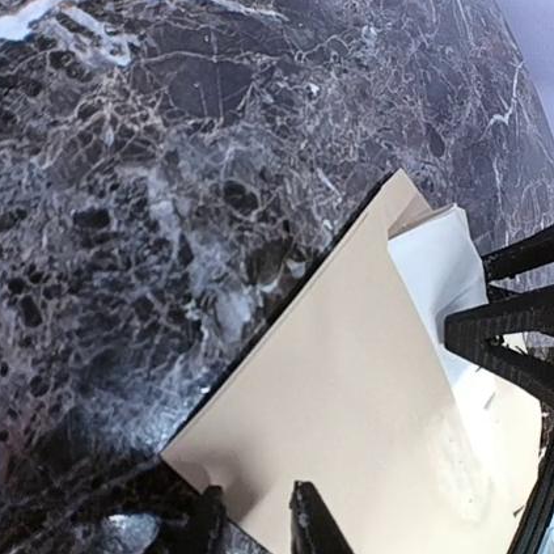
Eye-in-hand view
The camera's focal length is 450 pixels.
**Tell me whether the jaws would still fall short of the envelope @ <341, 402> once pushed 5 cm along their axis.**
No

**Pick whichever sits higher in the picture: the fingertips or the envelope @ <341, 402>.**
The envelope @ <341, 402>

